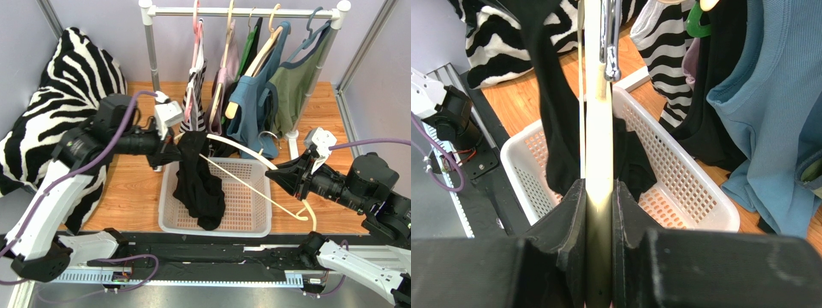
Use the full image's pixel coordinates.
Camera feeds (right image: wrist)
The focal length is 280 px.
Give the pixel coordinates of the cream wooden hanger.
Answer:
(598, 147)

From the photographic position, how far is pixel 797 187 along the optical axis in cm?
45.0

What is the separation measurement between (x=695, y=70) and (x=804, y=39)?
0.420 ft

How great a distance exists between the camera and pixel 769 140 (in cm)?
36.7

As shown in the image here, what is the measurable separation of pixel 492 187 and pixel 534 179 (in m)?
0.105

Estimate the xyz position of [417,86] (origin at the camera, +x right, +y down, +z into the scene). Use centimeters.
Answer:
(-34.0, -11.6, 44.5)

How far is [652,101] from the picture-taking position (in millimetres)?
651

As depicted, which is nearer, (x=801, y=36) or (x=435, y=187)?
(x=801, y=36)

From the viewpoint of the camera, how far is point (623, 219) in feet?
0.292

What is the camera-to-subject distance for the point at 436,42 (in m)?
0.714

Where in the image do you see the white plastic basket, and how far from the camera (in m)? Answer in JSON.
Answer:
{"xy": [722, 221], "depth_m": 0.416}

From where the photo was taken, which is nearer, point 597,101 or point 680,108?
point 597,101

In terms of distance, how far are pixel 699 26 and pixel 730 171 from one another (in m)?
0.350

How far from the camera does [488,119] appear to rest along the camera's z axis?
26.08 inches

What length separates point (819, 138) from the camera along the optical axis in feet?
1.272

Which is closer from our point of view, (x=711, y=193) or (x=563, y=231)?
(x=563, y=231)

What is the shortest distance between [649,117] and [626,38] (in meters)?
0.374

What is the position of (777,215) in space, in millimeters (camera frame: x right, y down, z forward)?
(252, 96, 449)

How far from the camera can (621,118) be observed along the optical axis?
1.835 ft
